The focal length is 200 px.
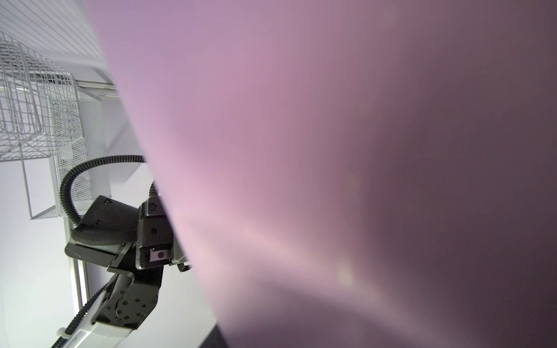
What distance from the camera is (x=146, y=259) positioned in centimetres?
20.0

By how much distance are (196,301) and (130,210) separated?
63.0 cm

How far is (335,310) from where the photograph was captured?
0.121 metres

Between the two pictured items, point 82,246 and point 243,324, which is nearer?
point 243,324

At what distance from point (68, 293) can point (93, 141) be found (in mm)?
434

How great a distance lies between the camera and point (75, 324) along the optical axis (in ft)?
0.861

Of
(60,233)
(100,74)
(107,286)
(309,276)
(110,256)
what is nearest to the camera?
(309,276)

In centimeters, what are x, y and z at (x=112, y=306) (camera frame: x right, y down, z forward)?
(-21.2, 16.3, 24.5)

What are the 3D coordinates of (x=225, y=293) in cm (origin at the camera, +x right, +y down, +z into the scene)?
(-4.4, 9.3, 15.5)

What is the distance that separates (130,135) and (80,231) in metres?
0.473

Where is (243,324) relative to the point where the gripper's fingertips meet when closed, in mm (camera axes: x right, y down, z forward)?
(-13, 5, -20)

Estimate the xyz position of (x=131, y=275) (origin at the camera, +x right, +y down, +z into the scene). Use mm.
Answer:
(-189, 128, 247)

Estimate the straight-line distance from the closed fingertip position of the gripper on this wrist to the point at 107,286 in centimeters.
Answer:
29.5

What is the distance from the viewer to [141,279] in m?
0.249

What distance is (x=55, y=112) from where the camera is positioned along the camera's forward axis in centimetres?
39.2

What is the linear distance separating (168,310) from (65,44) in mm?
761

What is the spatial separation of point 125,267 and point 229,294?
0.191 m

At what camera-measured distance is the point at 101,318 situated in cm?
24.5

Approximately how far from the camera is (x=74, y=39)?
31.6 centimetres

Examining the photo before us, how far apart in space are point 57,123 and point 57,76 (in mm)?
86

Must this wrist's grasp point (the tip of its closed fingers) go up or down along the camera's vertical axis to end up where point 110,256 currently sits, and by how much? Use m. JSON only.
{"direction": "down", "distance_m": 0.049}

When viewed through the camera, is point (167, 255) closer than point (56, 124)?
Yes

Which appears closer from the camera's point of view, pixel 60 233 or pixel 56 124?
pixel 56 124

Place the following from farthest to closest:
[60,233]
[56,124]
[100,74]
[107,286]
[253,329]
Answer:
[60,233] → [100,74] → [56,124] → [107,286] → [253,329]

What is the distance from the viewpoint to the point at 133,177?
605 mm

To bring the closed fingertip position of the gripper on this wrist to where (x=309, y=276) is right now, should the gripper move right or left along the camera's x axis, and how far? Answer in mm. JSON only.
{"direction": "right", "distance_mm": 19}

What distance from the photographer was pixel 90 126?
0.469m
